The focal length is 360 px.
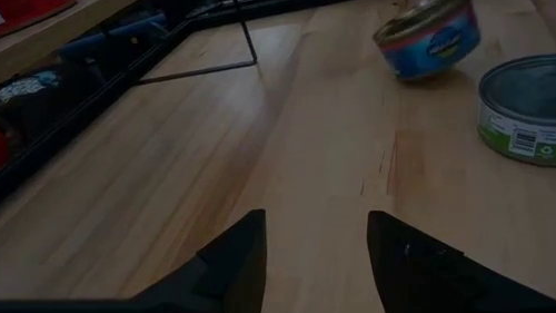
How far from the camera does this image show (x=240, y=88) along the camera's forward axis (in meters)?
0.426

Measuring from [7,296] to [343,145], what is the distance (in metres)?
0.268

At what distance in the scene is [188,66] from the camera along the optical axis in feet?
1.777

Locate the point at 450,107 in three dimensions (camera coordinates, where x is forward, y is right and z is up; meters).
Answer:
(0.286, 0.139, 0.039)

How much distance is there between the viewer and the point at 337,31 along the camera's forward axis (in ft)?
1.589

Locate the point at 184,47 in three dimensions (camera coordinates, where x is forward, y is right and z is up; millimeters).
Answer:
(622, -159, 185)

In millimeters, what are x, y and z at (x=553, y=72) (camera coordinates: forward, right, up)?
(229, 181, 55)

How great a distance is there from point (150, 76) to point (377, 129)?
39.1cm

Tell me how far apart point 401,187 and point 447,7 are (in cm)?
15.8

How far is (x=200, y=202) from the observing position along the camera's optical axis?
0.279 meters

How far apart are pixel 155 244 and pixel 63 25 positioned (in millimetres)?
150

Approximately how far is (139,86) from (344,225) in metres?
0.417

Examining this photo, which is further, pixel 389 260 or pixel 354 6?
pixel 354 6

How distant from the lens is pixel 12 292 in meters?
0.259

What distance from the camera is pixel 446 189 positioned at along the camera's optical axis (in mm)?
220

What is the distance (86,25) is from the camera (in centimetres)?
23.1

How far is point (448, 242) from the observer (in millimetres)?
191

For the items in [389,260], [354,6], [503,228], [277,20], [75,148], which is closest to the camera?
[389,260]

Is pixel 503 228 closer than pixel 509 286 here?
No

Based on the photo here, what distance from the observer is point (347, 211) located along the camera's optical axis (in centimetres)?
23.0

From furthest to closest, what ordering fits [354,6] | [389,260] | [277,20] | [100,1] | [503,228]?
[277,20]
[354,6]
[100,1]
[503,228]
[389,260]

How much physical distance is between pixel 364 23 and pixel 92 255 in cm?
41.3

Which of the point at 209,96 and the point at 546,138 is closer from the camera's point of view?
the point at 546,138
